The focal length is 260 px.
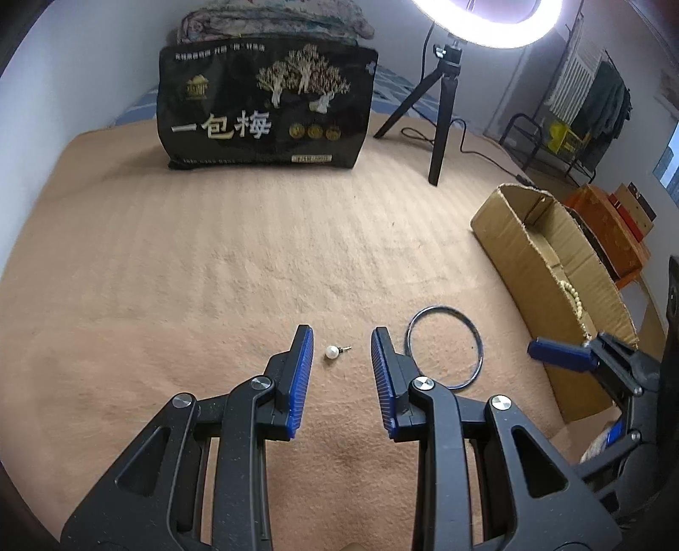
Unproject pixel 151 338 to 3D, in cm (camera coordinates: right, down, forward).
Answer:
(-12.8, 4.8, 13.8)

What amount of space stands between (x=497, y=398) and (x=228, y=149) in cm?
30.3

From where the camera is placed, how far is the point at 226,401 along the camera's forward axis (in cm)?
6.8

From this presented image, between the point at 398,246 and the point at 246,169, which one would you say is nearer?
the point at 398,246

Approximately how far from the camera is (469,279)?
0.752 feet

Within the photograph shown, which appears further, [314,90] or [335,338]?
[314,90]

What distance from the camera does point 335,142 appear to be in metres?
0.268

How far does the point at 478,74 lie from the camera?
1320 millimetres

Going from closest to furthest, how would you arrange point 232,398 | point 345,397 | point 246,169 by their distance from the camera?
point 232,398 → point 345,397 → point 246,169

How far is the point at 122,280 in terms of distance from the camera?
15.4 centimetres

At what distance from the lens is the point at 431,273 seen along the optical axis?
0.733ft

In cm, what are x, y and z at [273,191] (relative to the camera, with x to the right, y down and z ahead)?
(-6.7, -7.6, 24.8)

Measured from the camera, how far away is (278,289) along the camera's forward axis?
0.603ft

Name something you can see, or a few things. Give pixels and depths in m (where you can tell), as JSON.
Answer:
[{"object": "cardboard box", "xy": [509, 229], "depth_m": 0.213}, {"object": "black snack bag", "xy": [263, 110], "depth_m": 0.230}, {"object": "bangle", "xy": [443, 307]}, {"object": "orange box", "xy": [607, 229]}, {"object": "ring-light tripod", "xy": [441, 127]}, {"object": "pearl stud earring", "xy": [333, 352], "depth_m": 0.159}]

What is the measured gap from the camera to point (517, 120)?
4.940ft

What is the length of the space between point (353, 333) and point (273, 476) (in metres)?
0.109

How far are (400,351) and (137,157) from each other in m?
0.382

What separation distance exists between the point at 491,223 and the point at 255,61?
29.3cm
